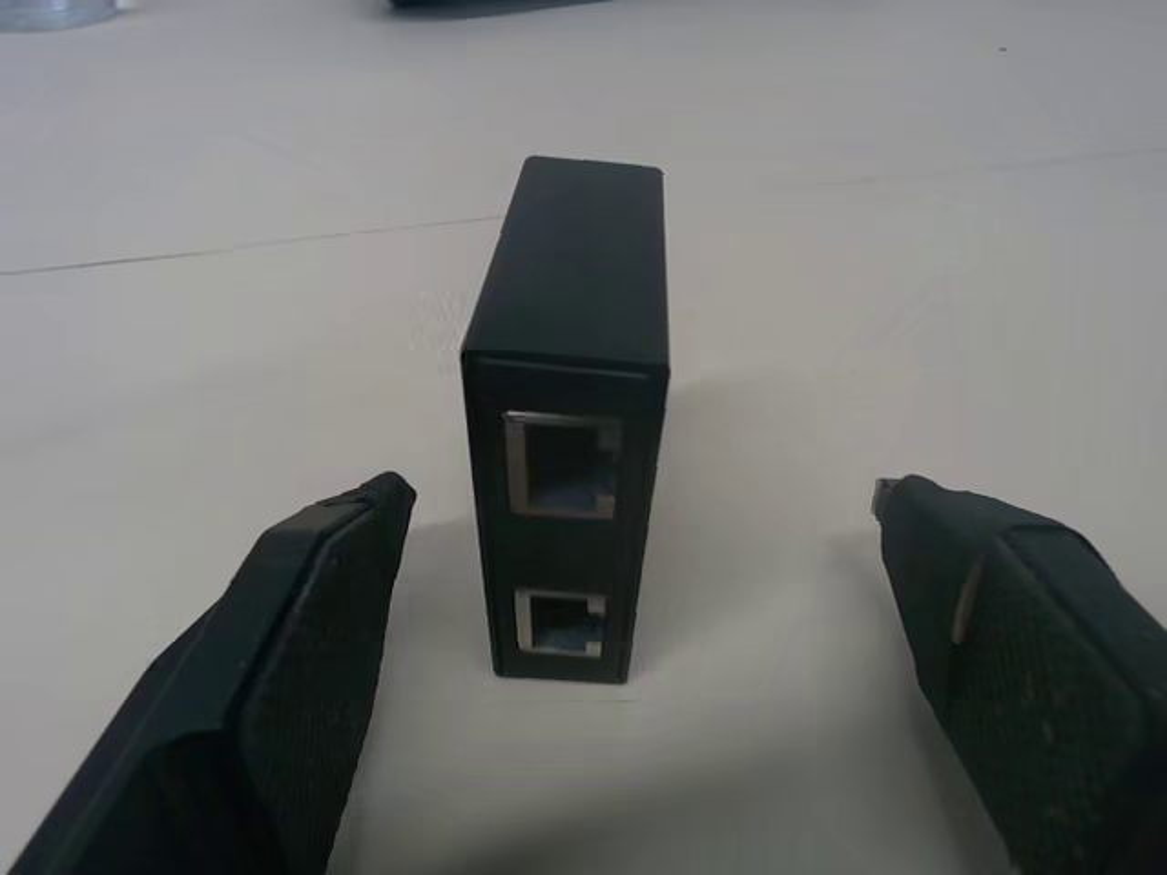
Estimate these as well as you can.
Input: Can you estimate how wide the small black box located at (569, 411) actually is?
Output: Approx. 2.0 cm.
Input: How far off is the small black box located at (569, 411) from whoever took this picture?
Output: Approx. 6.9 cm.
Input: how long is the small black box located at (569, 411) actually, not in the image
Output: Approx. 7.3 cm.
